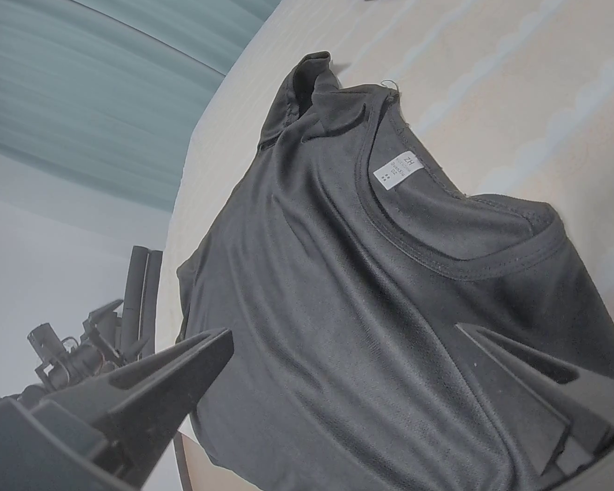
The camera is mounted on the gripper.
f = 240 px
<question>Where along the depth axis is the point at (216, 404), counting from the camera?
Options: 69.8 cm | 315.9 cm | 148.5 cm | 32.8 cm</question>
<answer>32.8 cm</answer>
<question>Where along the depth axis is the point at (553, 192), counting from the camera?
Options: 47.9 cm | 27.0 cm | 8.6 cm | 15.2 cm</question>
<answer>8.6 cm</answer>
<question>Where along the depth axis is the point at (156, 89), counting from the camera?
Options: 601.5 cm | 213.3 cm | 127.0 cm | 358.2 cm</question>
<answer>127.0 cm</answer>
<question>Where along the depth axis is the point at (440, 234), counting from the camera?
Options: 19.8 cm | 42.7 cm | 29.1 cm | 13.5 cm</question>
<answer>13.5 cm</answer>
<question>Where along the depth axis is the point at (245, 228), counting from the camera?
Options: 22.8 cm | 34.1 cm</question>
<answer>34.1 cm</answer>
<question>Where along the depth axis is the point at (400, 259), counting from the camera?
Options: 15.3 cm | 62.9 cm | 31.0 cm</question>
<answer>15.3 cm</answer>
